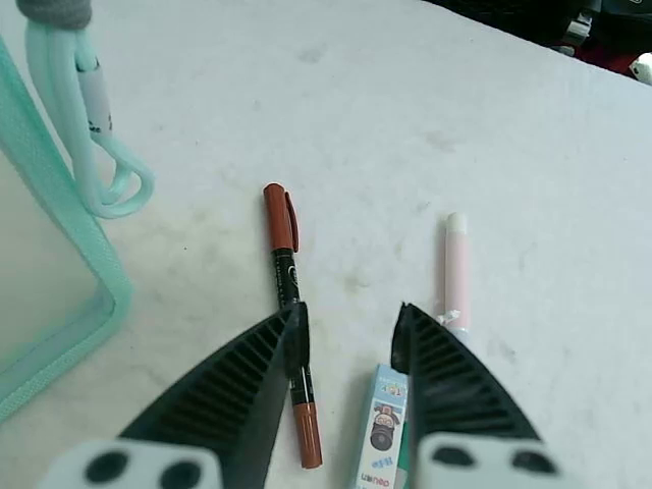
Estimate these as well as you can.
Question: Of the pink pen at [455, 265] and the blue box at [382, 420], which one is farther from the camera?
A: the blue box
B: the pink pen
Answer: B

Question: Of the brown pen at [286, 295] and the spot at [239, 98], which one is farther from the camera?
A: the spot at [239, 98]
B: the brown pen at [286, 295]
Answer: A

Question: Of the spot at [176, 421] and the pouch at [51, 276], which one is farther from the camera?
A: the spot at [176, 421]
B: the pouch at [51, 276]
Answer: B

Question: Of the spot at [565, 188] and the spot at [138, 272], which one is farther from the camera?
A: the spot at [138, 272]
B: the spot at [565, 188]
Answer: B

Question: what is distance of the spot at [463, 254] to the camera
A: 115 millimetres
B: 54 millimetres
C: 244 millimetres
Answer: C

Question: Distance of the spot at [253, 286] from the lens?
A: 223 millimetres
B: 126 millimetres
Answer: A

